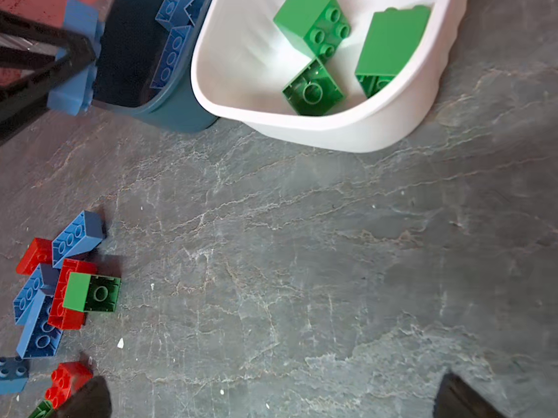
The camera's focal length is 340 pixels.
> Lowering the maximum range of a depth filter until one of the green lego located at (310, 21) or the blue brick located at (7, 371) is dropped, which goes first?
The blue brick.
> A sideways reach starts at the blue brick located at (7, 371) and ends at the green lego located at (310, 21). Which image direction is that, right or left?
Right.
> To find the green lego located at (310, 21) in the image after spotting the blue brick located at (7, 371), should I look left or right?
Right.
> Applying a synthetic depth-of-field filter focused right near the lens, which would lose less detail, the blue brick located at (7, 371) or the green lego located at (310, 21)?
The green lego.
